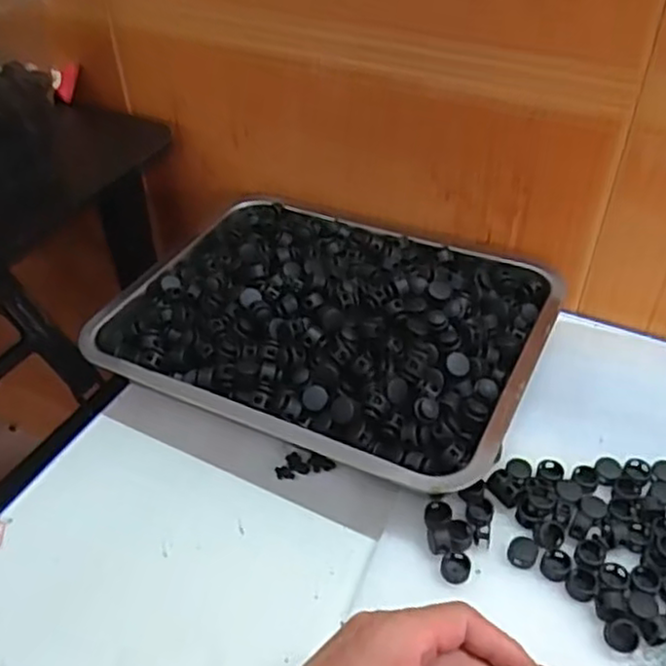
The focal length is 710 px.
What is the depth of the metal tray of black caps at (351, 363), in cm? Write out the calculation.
Endpoints: (102, 307), (501, 452)
Physical span ≈ 32.3 cm
Span in the image = √((501 − 102)² + (452 − 307)²) = 425 px
Depth = focal length × physical span / span in the image = 710 × 32.3 / 425 = 54.0 cm
